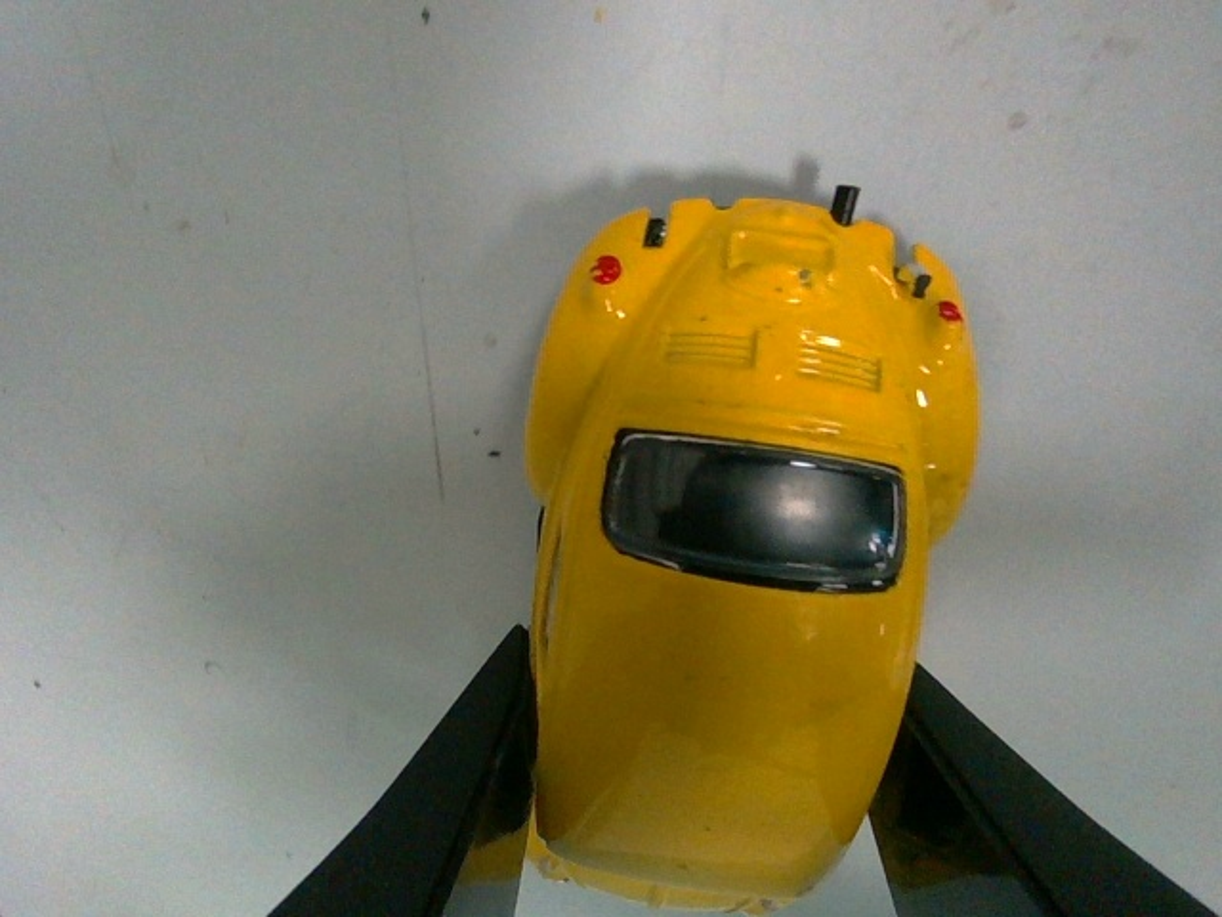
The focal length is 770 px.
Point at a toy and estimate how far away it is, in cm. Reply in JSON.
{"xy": [736, 574], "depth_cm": 6.8}
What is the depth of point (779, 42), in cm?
7.5
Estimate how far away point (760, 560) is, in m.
0.068
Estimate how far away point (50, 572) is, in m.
0.143
